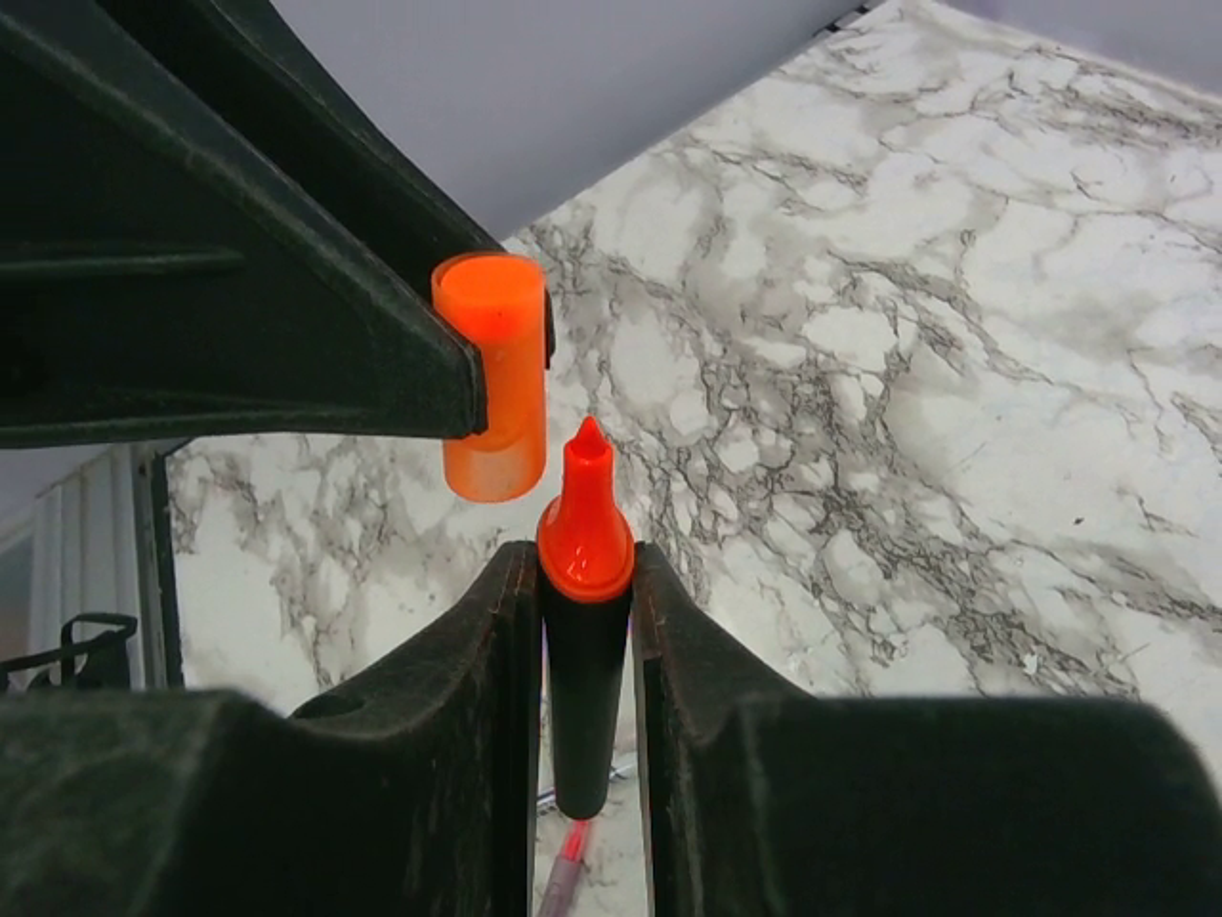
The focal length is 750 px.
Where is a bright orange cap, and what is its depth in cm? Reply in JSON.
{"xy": [583, 535], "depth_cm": 12.0}
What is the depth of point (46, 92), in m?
0.089
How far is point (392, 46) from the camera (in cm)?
51.6
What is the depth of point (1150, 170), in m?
0.425
